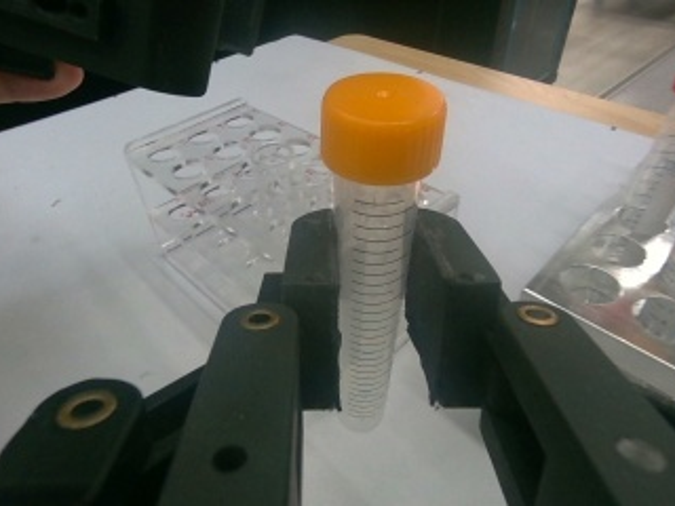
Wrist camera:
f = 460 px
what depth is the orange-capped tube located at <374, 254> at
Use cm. 8.2 cm.
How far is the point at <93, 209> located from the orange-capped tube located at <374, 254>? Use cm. 30.0 cm.
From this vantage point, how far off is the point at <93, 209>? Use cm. 32.2 cm.
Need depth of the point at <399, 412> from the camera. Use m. 0.201 m.
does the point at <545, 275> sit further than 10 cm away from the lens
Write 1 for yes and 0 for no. 1
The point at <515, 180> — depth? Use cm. 33.1 cm.
